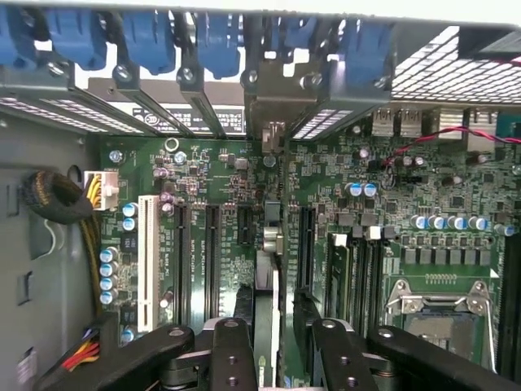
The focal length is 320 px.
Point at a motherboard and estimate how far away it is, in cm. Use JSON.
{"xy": [391, 236], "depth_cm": 20.3}
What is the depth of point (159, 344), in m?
0.09
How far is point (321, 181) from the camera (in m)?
0.21
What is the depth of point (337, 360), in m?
0.08
